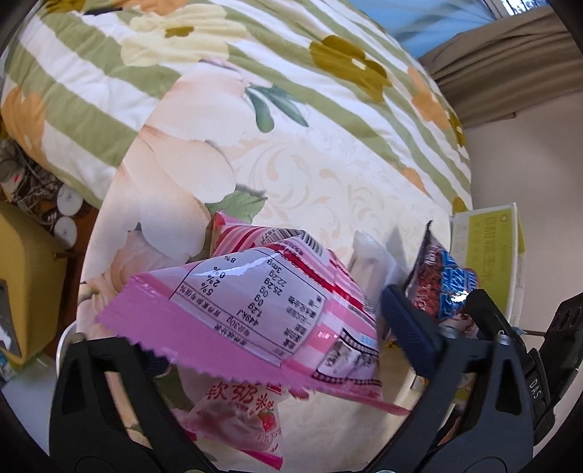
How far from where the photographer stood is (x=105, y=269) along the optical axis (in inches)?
4.03

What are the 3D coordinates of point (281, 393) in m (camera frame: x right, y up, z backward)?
(-0.007, -0.110, -0.114)

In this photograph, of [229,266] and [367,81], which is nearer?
[229,266]

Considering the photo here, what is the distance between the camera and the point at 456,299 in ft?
0.430

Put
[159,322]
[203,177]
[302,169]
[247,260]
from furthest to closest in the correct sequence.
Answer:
[302,169] > [203,177] > [247,260] > [159,322]

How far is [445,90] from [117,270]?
5.193ft

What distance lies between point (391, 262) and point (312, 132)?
0.135m

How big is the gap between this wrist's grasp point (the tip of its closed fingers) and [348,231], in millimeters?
87

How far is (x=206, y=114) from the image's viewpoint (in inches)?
5.67

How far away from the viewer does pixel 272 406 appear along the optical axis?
0.107m

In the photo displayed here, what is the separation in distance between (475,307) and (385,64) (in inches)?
29.87

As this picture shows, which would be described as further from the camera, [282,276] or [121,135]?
[121,135]

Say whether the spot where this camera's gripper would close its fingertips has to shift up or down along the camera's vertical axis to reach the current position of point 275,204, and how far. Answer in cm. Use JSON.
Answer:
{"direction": "up", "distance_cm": 4.8}

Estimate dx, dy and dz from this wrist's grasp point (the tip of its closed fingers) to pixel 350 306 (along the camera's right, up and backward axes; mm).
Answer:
(22, 3, 52)

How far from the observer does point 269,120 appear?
168 millimetres

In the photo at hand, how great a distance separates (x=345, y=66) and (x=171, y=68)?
0.421m

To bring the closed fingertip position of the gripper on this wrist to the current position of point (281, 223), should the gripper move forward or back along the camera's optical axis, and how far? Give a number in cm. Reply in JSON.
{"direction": "forward", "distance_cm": 3.5}

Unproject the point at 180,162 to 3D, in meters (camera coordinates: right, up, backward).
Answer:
(-0.074, 0.040, -0.134)

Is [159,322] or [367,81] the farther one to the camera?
[367,81]

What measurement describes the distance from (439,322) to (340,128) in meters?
0.207

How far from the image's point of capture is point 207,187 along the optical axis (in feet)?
0.466

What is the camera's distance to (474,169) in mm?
933

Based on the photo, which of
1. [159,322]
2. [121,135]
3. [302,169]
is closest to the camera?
[159,322]

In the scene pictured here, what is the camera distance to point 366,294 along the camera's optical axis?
16.2cm

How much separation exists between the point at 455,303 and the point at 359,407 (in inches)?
6.70

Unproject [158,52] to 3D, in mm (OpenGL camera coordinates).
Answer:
(-262, 335, -286)

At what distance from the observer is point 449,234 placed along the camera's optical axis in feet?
1.010
